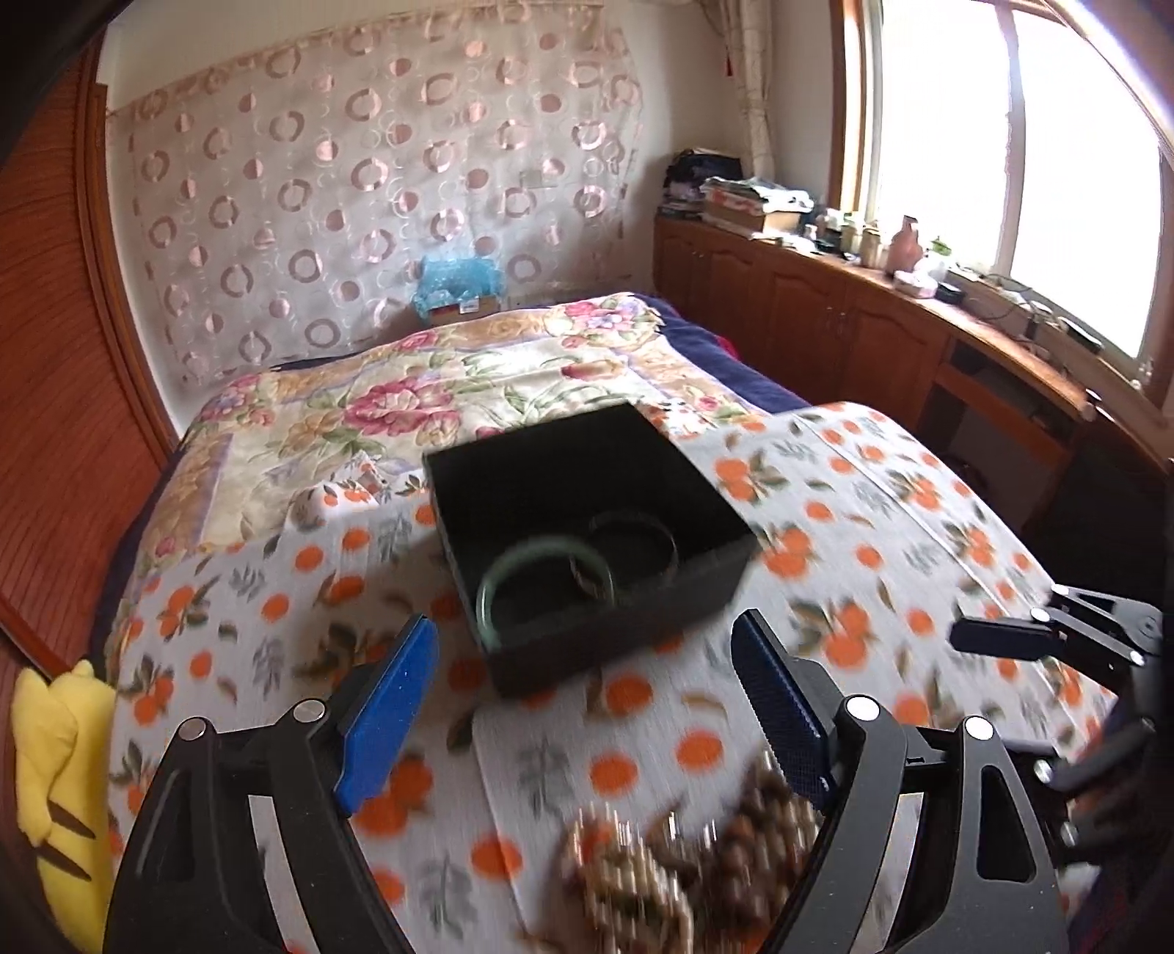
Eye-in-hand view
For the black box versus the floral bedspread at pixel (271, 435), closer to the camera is the black box.
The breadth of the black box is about 14 cm.
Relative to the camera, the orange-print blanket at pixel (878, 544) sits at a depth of 26 cm.
